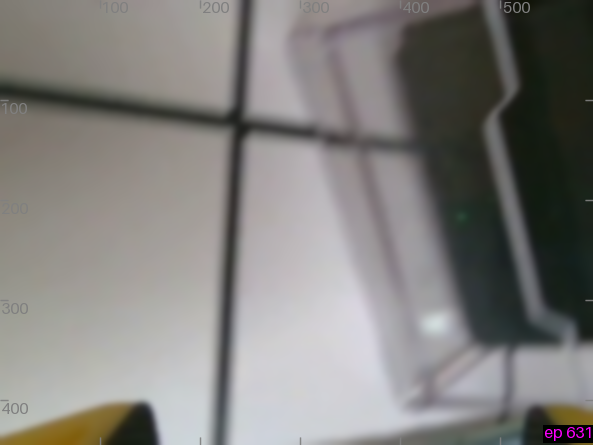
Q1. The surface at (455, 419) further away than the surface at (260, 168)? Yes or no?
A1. Yes

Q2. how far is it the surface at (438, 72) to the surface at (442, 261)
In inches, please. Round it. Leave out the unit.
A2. 2

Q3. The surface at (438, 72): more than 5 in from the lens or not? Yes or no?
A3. Yes

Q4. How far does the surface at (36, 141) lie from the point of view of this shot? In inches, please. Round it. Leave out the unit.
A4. 5

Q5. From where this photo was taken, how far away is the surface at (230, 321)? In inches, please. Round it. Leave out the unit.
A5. 6

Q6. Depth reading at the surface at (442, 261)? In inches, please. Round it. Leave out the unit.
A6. 8

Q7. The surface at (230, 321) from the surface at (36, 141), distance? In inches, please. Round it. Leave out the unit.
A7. 2

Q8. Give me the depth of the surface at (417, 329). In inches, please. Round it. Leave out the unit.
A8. 7

